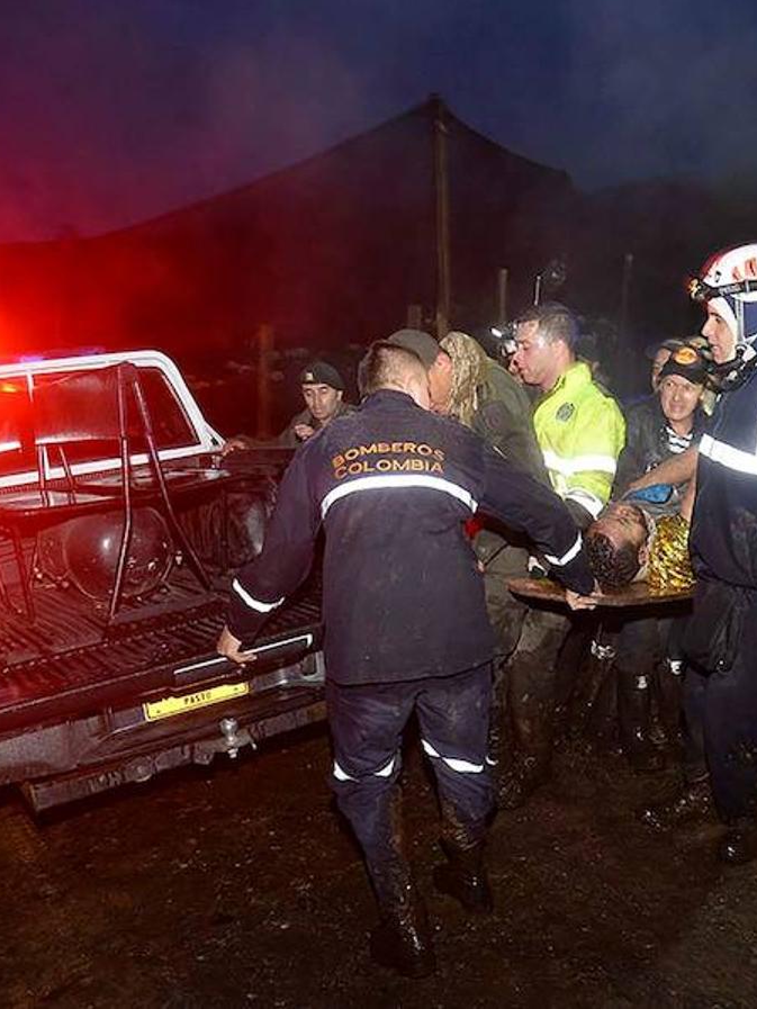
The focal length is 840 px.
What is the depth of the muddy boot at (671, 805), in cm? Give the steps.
Edge pixels: (642, 823), (708, 784)
Actual size ≈ 35.3 cm
Size in pixels = √((708 − 642)² + (823 − 784)²) = 77 px
Depth = focal length × actual size ÷ size in pixels = 840 × 35.3 ÷ 77 = 385.1 cm
